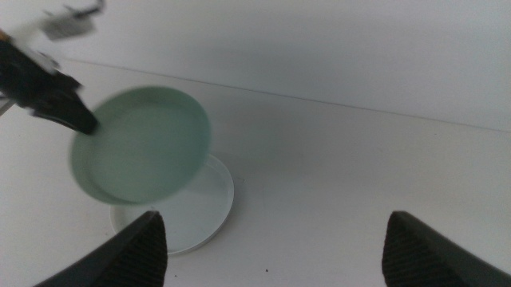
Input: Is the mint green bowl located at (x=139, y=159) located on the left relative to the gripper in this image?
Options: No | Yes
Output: Yes
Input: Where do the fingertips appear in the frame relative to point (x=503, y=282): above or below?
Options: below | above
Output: above
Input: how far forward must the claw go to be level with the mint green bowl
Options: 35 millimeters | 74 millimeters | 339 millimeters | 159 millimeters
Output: 339 millimeters
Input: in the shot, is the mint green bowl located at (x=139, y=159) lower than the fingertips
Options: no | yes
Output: no
